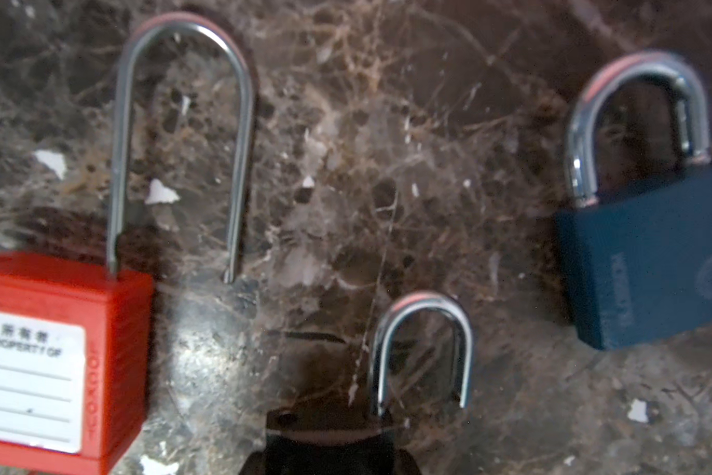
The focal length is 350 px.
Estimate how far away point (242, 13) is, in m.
0.082
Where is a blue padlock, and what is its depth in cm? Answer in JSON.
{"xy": [648, 240], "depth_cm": 7.9}
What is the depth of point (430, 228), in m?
0.093
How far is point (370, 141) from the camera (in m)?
0.088
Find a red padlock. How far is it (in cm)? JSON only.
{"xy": [46, 320], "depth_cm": 7.7}
